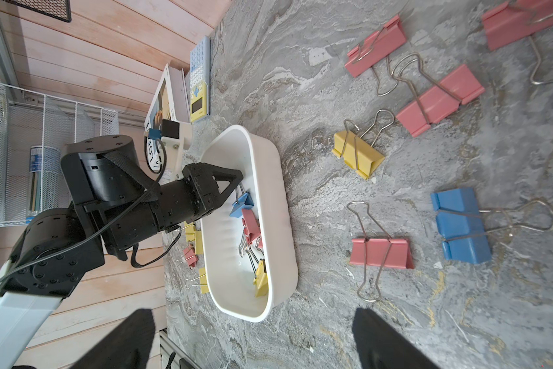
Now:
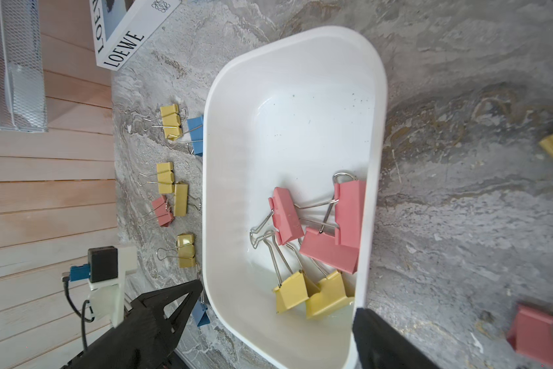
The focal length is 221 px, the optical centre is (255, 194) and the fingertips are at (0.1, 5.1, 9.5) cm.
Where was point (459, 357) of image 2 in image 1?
[346, 288]
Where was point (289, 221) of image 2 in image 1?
[249, 228]
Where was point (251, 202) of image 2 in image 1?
[236, 228]
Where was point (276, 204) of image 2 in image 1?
[245, 221]
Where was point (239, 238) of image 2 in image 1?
[231, 255]
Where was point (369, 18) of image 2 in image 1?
[267, 113]
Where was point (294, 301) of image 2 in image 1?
[260, 282]
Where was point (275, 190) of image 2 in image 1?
[242, 210]
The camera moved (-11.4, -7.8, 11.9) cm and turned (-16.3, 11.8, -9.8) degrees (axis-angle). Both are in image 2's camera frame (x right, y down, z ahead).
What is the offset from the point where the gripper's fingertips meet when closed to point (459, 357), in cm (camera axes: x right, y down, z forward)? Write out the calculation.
Match in image 1: (346, 288)
Lens distortion: small
With the camera's turn undone = (346, 288) rotated by (16.3, -11.8, 9.8) degrees = (282, 226)
Shift in x = 282 - 459 = -177 px
Pixels from centre = 282 - 255 = 27 px
Depth = (focal length * move right - pixels from centre * move ahead) / shift = (221 * (-11.4) - 27 * 11.9) / (-177) = (-2519.4 - 321.3) / (-177) = -2840.7 / (-177) = 16.0 cm
Right of the camera ~ 14.9 cm
Down from the camera ~ 11.1 cm
From the fingertips = (right, down, depth) - fingertips = (14.9, 11.1, 16.0) - (0.1, 5.1, 9.5) = (14.8, 6.0, 6.5) cm
If I closed now, would that point be between the fingertips? no
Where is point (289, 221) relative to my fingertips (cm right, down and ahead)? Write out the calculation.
Match in image 1: (249, 228)
Lens distortion: small
With the camera's turn undone = (249, 228) rotated by (16.3, -11.8, 9.8) degrees = (202, 159)
Shift in x = 202 - 289 = -87 px
Pixels from centre = 202 - 255 = -53 px
Depth = (focal length * move right - pixels from centre * move ahead) / shift = (221 * (-11.4) - (-53) * 11.9) / (-87) = (-2519.4 - (-630.7)) / (-87) = -1888.7 / (-87) = 21.7 cm
Right of the camera ~ 3.4 cm
Down from the camera ~ 2.5 cm
From the fingertips = (right, down, depth) - fingertips = (3.4, 2.5, 21.7) - (0.1, 5.1, 9.5) = (3.3, -2.6, 12.2) cm
If I closed now, would that point be between the fingertips? no
